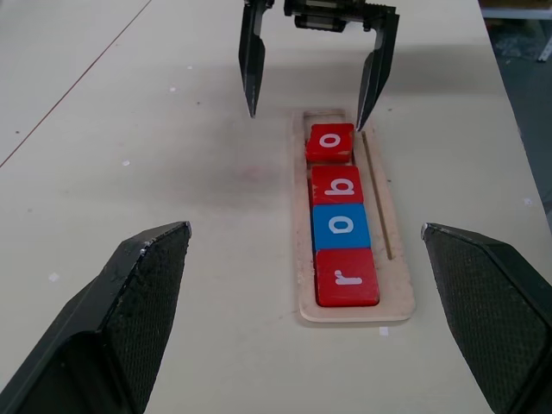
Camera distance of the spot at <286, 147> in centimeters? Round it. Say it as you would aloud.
twenty-three centimetres

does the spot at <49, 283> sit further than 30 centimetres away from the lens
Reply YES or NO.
NO

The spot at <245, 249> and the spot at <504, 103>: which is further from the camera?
the spot at <504, 103>

